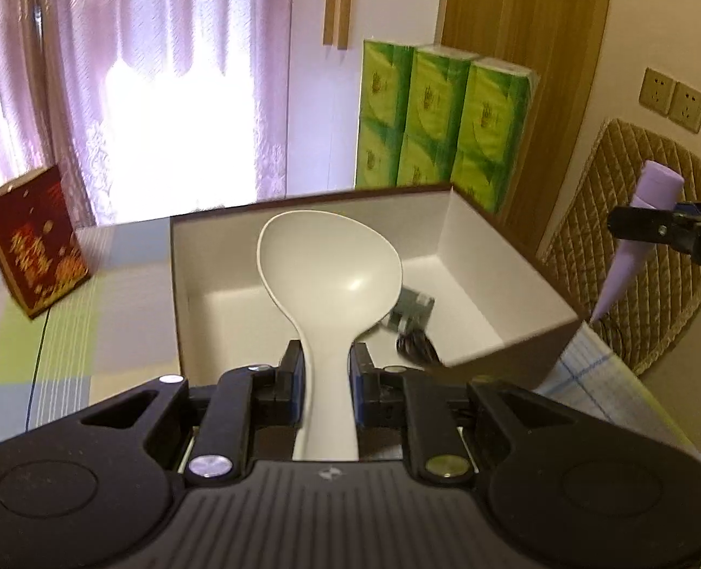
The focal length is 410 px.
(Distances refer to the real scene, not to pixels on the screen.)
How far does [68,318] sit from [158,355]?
0.138 m

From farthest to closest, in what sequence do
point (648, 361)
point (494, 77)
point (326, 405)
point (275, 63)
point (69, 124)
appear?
point (275, 63), point (69, 124), point (648, 361), point (494, 77), point (326, 405)

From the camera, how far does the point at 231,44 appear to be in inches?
44.19

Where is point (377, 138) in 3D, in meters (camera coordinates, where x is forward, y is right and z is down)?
(0.614, 0.045, -0.230)

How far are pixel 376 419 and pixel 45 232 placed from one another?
0.440 metres

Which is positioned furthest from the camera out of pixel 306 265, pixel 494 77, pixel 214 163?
pixel 214 163

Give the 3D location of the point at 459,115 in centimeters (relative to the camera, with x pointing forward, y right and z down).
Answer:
(52.2, 15.6, -23.6)

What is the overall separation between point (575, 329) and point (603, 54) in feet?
2.680

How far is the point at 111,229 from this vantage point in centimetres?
54.0

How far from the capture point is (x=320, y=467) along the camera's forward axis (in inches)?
2.48

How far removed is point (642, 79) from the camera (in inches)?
25.91

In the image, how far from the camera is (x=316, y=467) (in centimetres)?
6.3

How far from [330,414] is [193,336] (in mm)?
330

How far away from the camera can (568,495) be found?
51mm

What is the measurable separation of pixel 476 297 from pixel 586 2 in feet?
2.446

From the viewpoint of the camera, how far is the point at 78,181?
1.121 meters

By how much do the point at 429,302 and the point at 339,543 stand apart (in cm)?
44.2

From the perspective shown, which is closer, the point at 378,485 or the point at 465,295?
the point at 378,485

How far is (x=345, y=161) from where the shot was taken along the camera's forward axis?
1048mm

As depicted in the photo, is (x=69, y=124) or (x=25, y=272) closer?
(x=25, y=272)

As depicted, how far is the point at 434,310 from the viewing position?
0.487 meters

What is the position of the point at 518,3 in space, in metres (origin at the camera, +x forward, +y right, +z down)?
(0.570, 0.324, -0.512)

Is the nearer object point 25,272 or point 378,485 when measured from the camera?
point 378,485
